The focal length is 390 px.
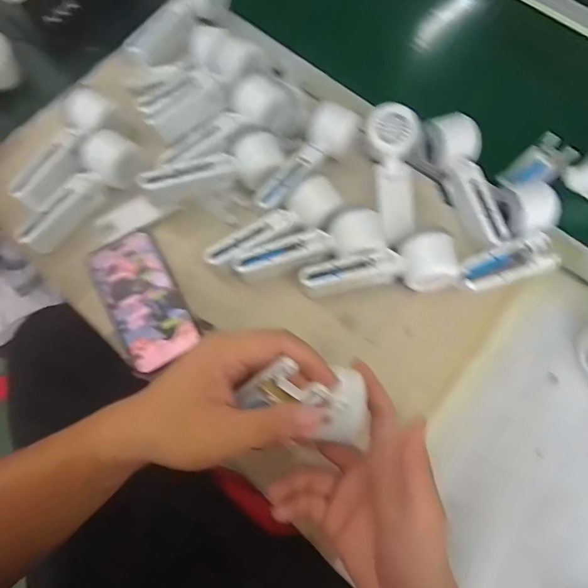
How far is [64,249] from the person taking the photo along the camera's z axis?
667 millimetres

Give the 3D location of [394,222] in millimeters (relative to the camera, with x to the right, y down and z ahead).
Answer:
(118, -84, 459)

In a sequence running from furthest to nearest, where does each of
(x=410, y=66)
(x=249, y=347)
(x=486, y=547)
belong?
1. (x=410, y=66)
2. (x=486, y=547)
3. (x=249, y=347)

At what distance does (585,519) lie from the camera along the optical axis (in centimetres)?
36.7

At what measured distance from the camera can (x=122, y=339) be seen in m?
0.43

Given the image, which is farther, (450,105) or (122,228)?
(450,105)

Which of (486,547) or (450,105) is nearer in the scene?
(486,547)

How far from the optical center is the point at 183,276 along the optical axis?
454 millimetres

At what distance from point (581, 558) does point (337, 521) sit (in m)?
0.24

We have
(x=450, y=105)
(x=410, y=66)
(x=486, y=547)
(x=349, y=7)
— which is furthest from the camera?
(x=349, y=7)

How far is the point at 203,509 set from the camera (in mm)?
412

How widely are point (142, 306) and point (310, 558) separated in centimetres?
31.1

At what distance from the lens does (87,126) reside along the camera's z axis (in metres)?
0.47

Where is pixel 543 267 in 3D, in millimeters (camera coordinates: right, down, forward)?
(264, -28, 416)

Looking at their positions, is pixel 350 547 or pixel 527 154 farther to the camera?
pixel 527 154

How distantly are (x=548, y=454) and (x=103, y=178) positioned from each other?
566 mm

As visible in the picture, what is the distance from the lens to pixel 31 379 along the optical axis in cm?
53.0

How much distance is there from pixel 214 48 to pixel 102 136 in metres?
0.18

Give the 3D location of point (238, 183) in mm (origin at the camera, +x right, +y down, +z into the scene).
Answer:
(-67, -134, 475)

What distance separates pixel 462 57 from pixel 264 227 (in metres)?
1.85

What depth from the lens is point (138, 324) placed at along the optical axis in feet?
1.43

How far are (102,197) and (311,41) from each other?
2198mm

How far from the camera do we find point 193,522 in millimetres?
406
